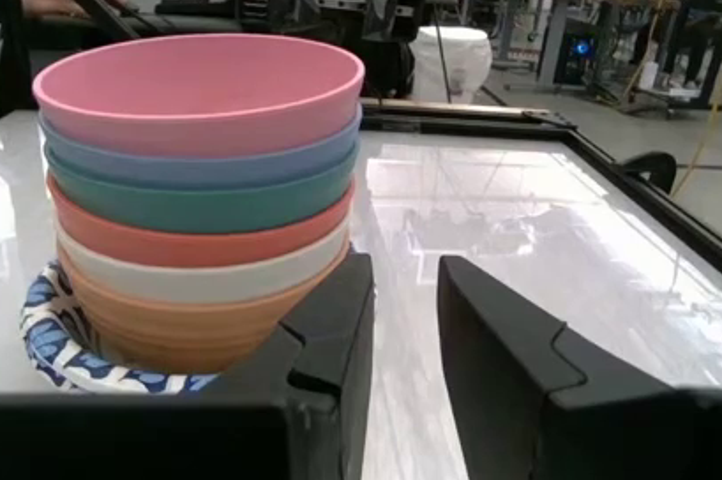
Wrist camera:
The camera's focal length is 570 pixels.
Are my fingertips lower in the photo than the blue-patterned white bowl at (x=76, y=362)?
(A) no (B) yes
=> (A) no
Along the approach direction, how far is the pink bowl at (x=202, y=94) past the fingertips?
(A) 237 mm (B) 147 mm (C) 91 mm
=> (A) 237 mm
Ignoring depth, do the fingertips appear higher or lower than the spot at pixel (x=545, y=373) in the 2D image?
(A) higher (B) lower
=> (A) higher
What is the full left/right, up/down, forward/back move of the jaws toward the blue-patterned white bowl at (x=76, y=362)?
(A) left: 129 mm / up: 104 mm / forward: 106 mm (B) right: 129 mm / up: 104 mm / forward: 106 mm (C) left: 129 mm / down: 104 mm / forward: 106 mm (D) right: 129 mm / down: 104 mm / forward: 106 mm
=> (C) left: 129 mm / down: 104 mm / forward: 106 mm
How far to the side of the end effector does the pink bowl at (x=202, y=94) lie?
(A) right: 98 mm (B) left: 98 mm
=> (B) left: 98 mm
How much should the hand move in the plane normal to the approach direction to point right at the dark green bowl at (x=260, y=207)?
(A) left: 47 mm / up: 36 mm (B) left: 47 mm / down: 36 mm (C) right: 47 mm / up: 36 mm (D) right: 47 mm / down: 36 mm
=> (B) left: 47 mm / down: 36 mm
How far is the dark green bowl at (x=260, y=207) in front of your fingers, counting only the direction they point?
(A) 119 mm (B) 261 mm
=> (A) 119 mm
